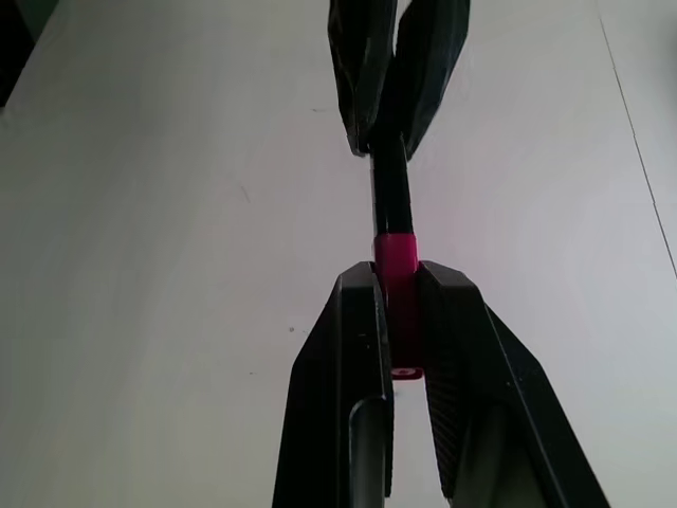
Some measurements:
Give the pixel coordinates of a red cap.

[398, 257]

What's the range from the camera to the spot at [532, 393]?

Depth: 0.061 metres.

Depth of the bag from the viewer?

I don't see the bag anywhere in the frame.

